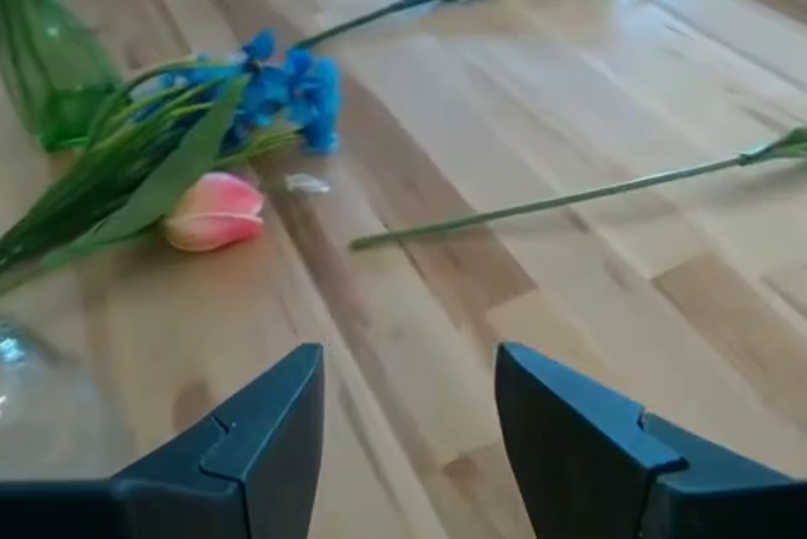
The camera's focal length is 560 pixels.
breadth of the pink tulip bud seen at x=212, y=219: 1.6 inches
distance from camera to the pink tulip bud seen at x=212, y=219: 9.8 inches
the thin green stem seen at x=688, y=173 or the broad green leaf seen at x=190, y=159 in front: the broad green leaf
